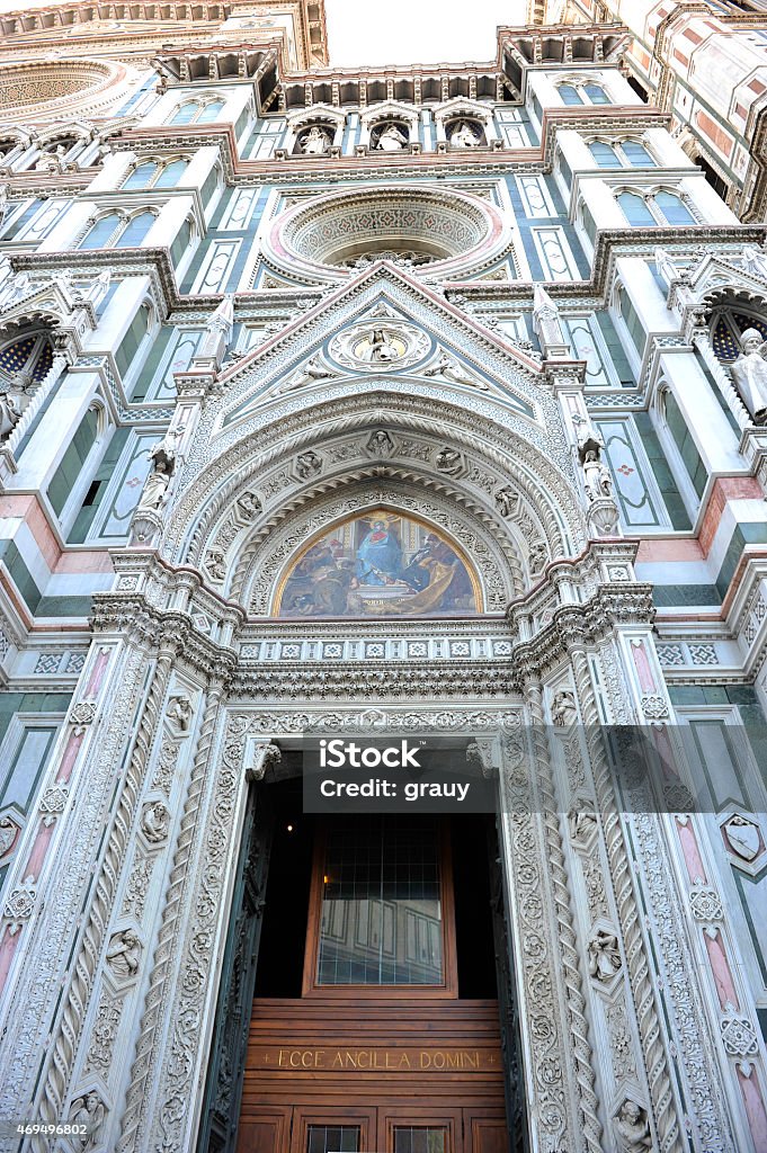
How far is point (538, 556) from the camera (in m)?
9.297
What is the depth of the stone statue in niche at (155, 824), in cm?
711.1
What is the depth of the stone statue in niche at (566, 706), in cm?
769.1
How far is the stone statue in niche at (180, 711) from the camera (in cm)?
790.6
